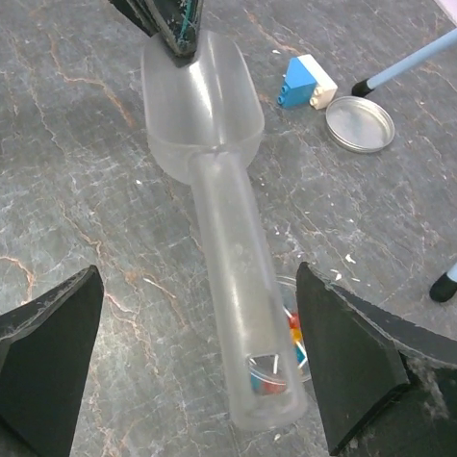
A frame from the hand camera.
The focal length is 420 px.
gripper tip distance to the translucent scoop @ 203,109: 11.4 centimeters
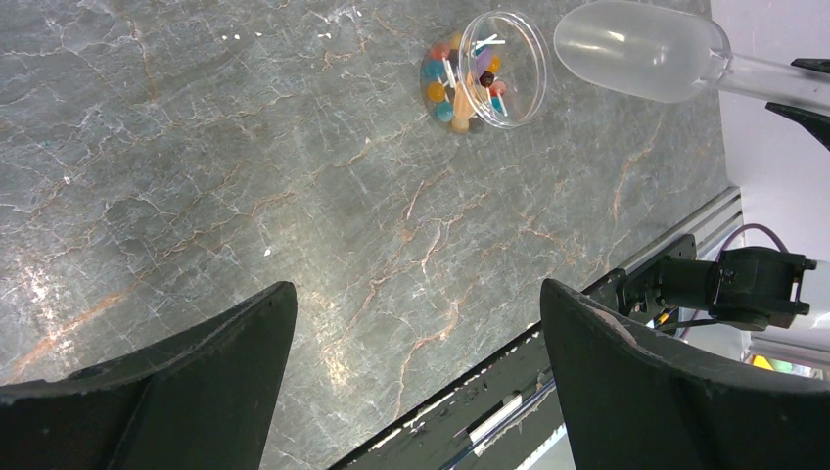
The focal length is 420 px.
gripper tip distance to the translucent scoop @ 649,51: 25.7 centimeters
